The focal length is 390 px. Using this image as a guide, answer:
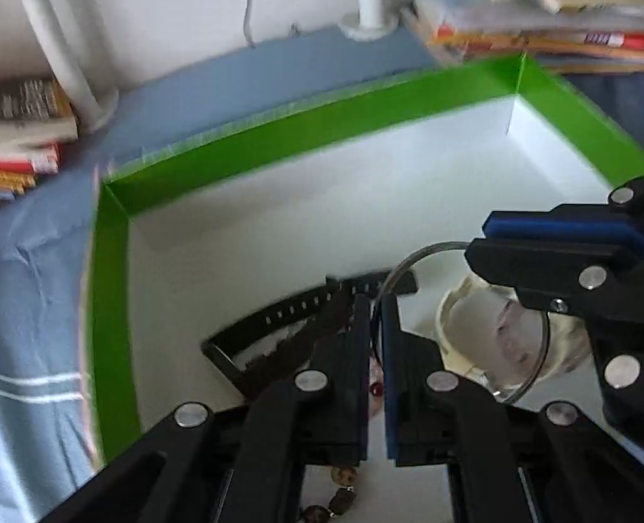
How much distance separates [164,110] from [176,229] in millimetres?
201

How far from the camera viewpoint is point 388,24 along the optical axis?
0.365m

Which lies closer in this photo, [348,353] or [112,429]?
[348,353]

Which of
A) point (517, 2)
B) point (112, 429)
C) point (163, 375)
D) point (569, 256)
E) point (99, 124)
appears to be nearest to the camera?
point (569, 256)

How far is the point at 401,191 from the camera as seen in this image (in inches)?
9.51

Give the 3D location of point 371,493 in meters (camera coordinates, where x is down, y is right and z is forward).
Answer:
(0.107, 0.019, 0.154)

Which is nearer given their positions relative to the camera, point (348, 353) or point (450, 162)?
point (348, 353)

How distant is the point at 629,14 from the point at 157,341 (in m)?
0.431

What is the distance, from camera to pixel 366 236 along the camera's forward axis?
23.0cm

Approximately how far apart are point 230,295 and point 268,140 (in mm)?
91

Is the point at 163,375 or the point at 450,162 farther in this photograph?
the point at 450,162

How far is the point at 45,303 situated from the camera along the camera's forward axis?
240mm

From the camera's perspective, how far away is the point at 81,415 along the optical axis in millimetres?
194

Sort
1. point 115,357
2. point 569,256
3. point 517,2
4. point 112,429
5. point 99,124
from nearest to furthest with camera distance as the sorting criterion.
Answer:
point 569,256, point 112,429, point 115,357, point 517,2, point 99,124

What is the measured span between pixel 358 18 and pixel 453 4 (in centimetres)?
20.5

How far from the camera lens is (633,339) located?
0.061 meters

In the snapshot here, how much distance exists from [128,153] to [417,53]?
0.970ft

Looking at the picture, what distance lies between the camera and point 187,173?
7.90 inches

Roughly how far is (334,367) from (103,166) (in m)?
0.307

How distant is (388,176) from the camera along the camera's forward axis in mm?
245

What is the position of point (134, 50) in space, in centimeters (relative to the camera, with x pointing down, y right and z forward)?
(-24.1, -23.7, 37.7)

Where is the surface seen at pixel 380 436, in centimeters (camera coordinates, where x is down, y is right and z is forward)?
(8.3, 2.5, 16.8)

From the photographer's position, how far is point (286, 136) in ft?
0.659
